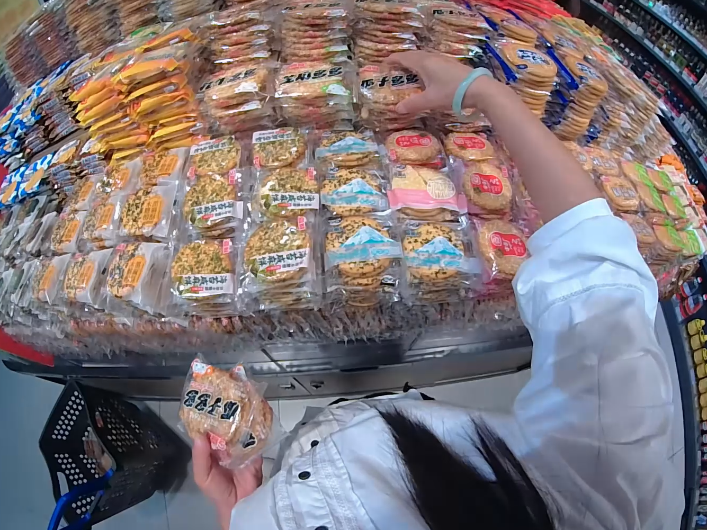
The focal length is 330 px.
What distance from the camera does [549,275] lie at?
0.856 ft

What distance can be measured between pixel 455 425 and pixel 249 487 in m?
0.246

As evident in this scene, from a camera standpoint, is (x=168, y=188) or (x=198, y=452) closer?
(x=198, y=452)

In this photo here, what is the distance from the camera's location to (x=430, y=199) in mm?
385

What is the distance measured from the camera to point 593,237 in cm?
22.7

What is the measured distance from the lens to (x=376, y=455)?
22.8cm

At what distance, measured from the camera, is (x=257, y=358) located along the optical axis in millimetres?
683

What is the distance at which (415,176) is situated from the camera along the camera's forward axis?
0.397m

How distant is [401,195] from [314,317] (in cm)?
20.1

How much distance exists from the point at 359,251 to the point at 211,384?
0.711ft

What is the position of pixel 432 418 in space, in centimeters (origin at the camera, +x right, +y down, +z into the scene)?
(6.5, 12.1, 23.6)

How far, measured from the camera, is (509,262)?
339mm

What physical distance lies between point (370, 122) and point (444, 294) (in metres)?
0.261

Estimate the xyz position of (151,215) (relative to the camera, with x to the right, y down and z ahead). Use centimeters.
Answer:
(-25.6, -7.1, 35.9)

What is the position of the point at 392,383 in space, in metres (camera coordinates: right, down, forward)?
(0.182, 0.539, 1.424)

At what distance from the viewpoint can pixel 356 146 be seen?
415 millimetres

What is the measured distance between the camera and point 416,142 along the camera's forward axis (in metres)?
0.423

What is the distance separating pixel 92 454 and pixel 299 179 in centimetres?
144.3

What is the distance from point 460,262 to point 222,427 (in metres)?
0.313
